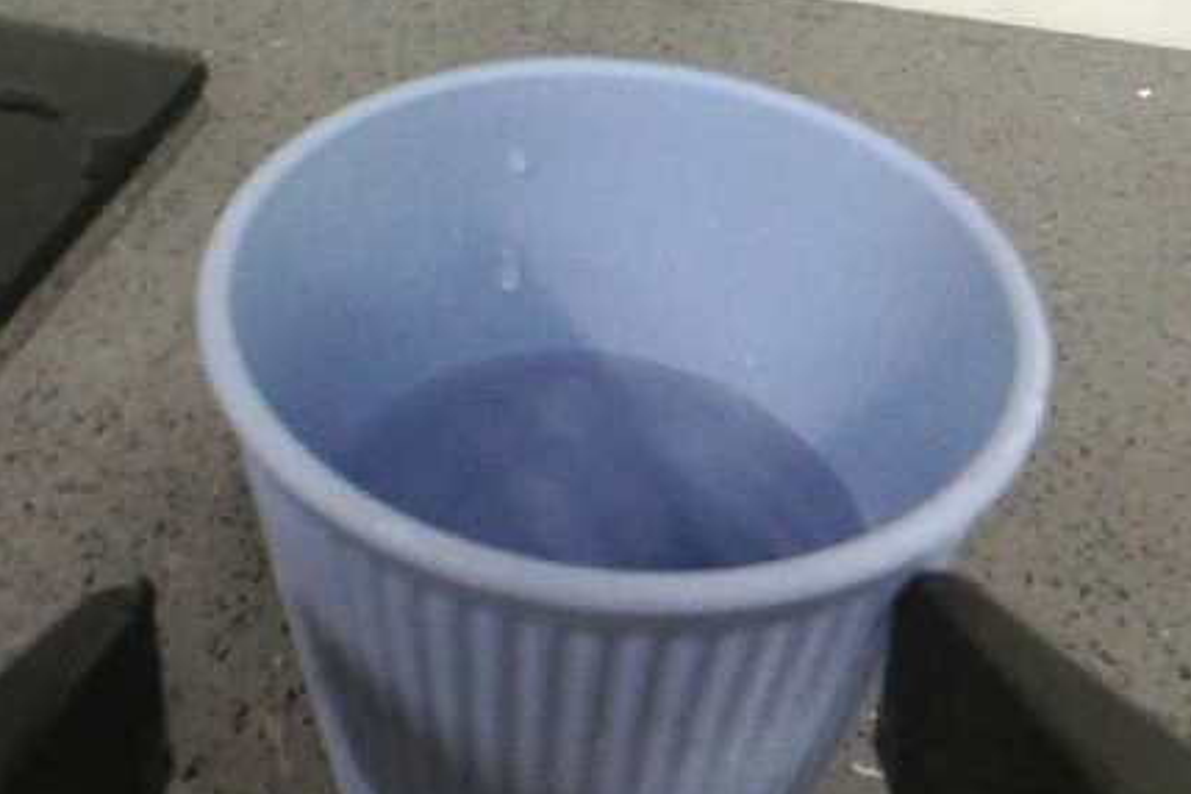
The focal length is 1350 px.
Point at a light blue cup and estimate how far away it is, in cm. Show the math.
Position in the image: (576, 753)
Edges: (291, 618), (1044, 383)
Apparent size = sqrt((1044 - 291)**2 + (618 - 383)**2) = 789 px
True size ~ 7.4 cm
Depth = focal length * true size / apparent size = 1350 * 7.4 / 789 = 12.7 cm
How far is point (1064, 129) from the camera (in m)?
0.371
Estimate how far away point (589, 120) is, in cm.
16.8
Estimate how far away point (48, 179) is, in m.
0.317
